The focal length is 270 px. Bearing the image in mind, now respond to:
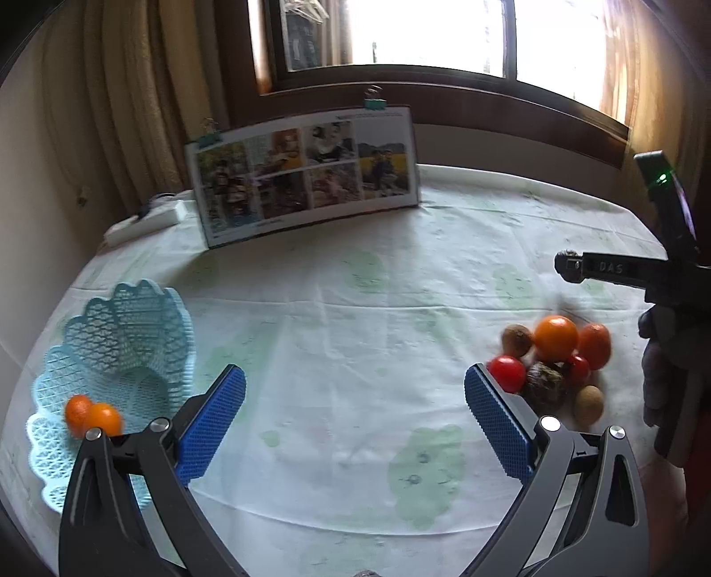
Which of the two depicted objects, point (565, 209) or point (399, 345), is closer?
point (399, 345)

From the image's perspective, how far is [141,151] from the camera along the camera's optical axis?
1.693 ft

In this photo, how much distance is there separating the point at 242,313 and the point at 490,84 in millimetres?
865

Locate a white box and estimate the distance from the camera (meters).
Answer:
(147,222), 0.371 meters

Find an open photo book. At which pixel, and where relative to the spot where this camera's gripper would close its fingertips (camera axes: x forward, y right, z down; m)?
(307, 178), offset (0.181, -0.056, -0.173)

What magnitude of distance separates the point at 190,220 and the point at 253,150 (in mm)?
193

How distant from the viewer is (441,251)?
11.11 inches

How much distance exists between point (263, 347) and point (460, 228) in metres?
0.26

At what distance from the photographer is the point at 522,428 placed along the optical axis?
2.49 inches

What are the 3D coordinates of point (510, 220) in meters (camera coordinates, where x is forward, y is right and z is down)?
(0.327, 0.220, -0.099)

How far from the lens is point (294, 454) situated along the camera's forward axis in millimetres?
146

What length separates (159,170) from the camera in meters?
0.55

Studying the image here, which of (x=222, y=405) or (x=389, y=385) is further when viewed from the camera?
(x=389, y=385)

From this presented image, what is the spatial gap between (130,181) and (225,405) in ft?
2.81

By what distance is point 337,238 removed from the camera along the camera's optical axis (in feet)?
1.02

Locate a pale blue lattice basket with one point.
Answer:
(120, 355)

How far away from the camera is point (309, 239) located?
314 mm

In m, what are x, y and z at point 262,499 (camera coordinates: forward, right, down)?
(0.123, -0.055, 0.126)

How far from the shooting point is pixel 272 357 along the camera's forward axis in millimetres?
200
